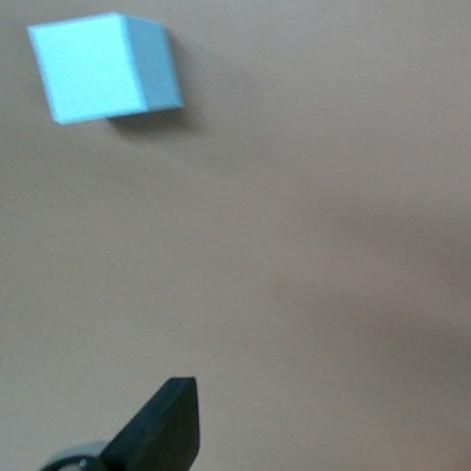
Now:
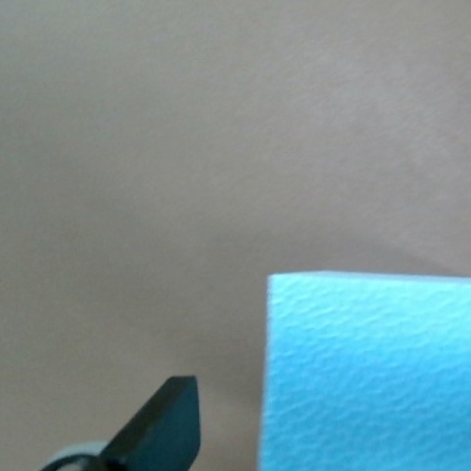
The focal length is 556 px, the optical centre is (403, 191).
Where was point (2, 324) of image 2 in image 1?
out of view
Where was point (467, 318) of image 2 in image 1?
[117, 31]
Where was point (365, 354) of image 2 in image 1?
[80, 55]
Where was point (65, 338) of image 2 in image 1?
out of view
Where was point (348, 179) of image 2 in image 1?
out of view
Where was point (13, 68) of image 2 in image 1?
out of view
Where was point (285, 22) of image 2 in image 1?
out of view
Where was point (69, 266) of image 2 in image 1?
out of view
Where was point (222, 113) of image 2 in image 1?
out of view
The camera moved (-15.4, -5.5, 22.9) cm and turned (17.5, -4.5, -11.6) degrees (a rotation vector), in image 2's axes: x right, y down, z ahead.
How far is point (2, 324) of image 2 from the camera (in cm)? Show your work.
Same point in image 1: out of view, so can't triangulate
Estimated depth: about 21.8 cm
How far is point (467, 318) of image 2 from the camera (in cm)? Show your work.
Same point in image 1: (117, 31)
Lens distortion: small
Without the rotation = (117, 31) rotated by (-17.5, 4.5, 11.6) degrees = (201, 161)
Disparity in x = 201 - 467 = -266 px
Pixels from centre = 201 - 403 = -202 px
Depth = (focal length * move right - pixels from centre * move ahead) / disparity = (556 * (-15.4) - (-202) * 22.9) / (-266) = (-8562.4 - (-4625.8)) / (-266) = -3936.6 / (-266) = 14.8 cm
